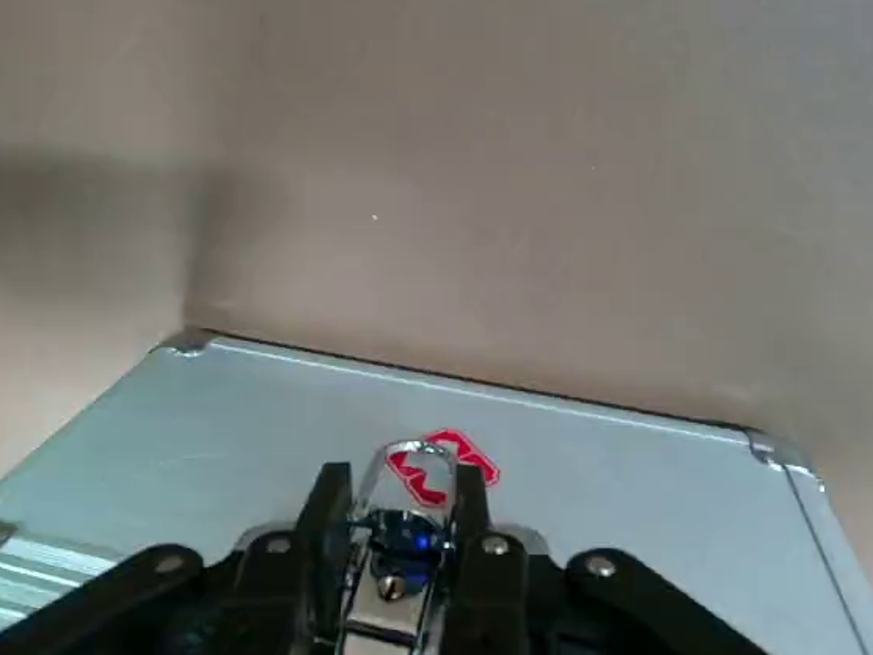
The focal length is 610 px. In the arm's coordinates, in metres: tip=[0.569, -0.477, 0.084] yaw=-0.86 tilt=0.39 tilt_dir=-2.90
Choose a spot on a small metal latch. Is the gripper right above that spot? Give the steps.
Small metal latch: pixel (402, 498)
Going straight down, the gripper lands at: (405, 496)
Gap right in the picture ≈ -0.005 m
Gap up in the picture ≈ -0.017 m
Picture right, in the arm's axes = (cos(yaw), sin(yaw)) = (cos(-0.86), sin(-0.86)) = (0.652, -0.758)
Picture up, in the arm's axes = (-sin(yaw), cos(yaw)) = (0.758, 0.652)
Move = gap right × picture right + gap up × picture up = -0.005 × (0.652, -0.758) + (-0.017) × (0.758, 0.652) = (-0.016, -0.007) m
Goal = tip + move = (0.569, -0.477) + (-0.016, -0.007) = (0.553, -0.484) m
Distance to move = √((-0.016)² + (-0.007)²) = 0.017 m
Lined up (within 0.02 m)? 0.017 < 0.02, so yes
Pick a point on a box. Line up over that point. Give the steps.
Box: pixel (592, 464)
Going straight down, the gripper lands at: (405, 496)
Gap right in the picture ≈ 0.051 m
Gap up in the picture ≈ -0.024 m (measured parallel to the ground, though from here the point appears above the landing spot)
Picture right, in the arm's axes = (cos(yaw), sin(yaw)) = (cos(-0.86), sin(-0.86)) = (0.652, -0.758)
Picture up, in the arm's axes = (-sin(yaw), cos(yaw)) = (0.758, 0.652)
Move = gap right × picture right + gap up × picture up = 0.051 × (0.652, -0.758) + (-0.024) × (0.758, 0.652) = (0.015, -0.054) m
Goal = tip + move = (0.569, -0.477) + (0.015, -0.054) = (0.584, -0.531) m
Distance to move = √(0.015² + (-0.054)²) = 0.056 m
Lined up to begin with (within 0.02 m)? 0.056 ≥ 0.02, so no
